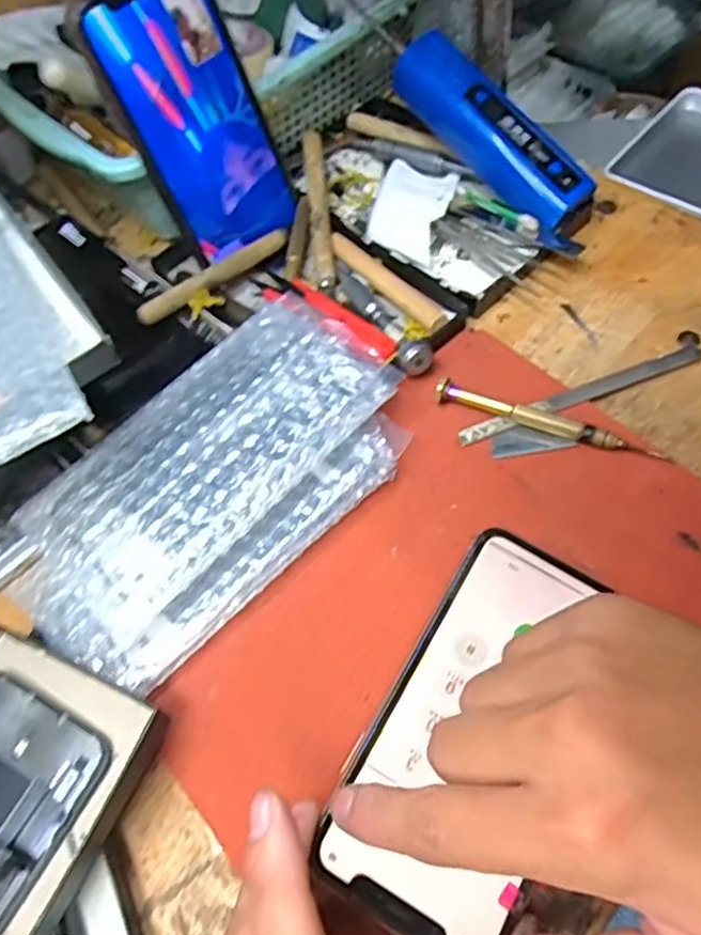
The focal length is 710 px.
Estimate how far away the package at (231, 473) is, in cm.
32.3
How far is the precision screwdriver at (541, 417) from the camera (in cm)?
33.5
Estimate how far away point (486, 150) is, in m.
0.386
